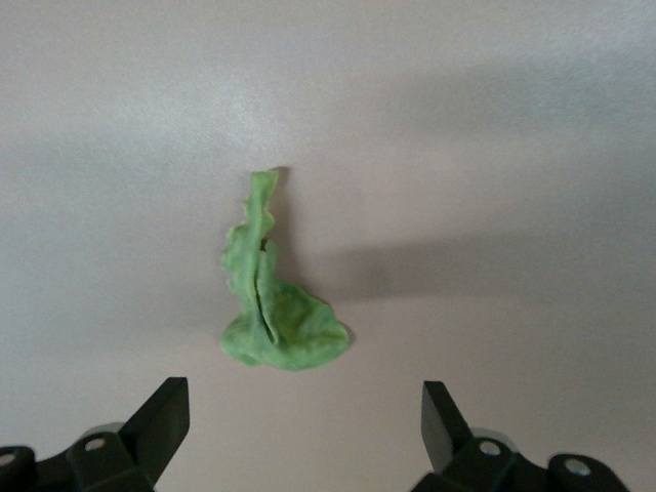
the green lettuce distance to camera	23.2 cm
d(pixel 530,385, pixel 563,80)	18.9 cm
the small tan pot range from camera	No small tan pot in view
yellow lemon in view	No
